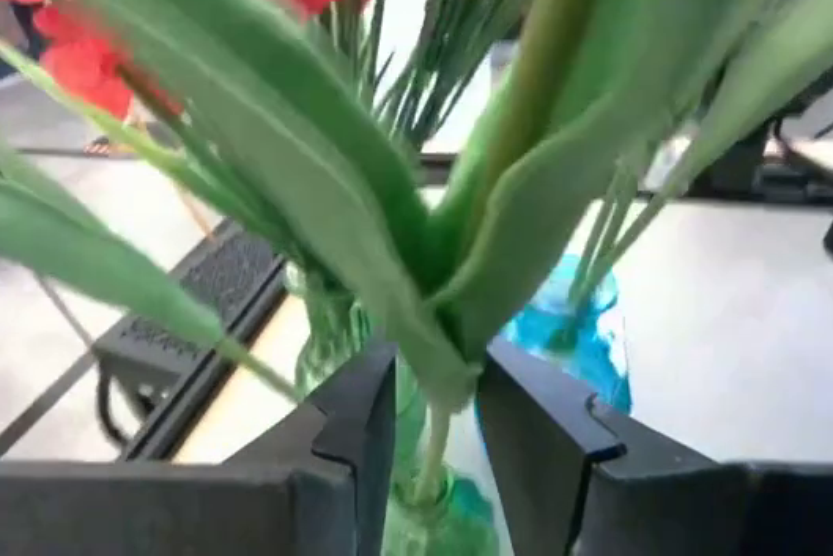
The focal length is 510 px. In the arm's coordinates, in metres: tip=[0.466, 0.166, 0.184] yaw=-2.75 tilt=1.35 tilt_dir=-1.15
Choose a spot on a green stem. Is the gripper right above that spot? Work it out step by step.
Green stem: pixel (425, 492)
Spot straight below the gripper: below the image
Gap right in the image ≈ -0.007 m
Gap up in the image ≈ 0.043 m
Image right, in the arm's axes = (cos(yaw), sin(yaw)) = (cos(-2.75), sin(-2.75)) = (-0.924, -0.382)
Image up, in the arm's axes = (-sin(yaw), cos(yaw)) = (0.382, -0.924)
Move = gap right × image right + gap up × image up = -0.007 × (-0.924, -0.382) + 0.043 × (0.382, -0.924) = (0.023, -0.037) m
Goal = tip + move = (0.466, 0.166) + (0.023, -0.037) = (0.489, 0.129) m
Length of the move = √(0.023² + (-0.037)²) = 0.044 m
Lined up (within 0.02 m)? 0.044 ≥ 0.02, so no
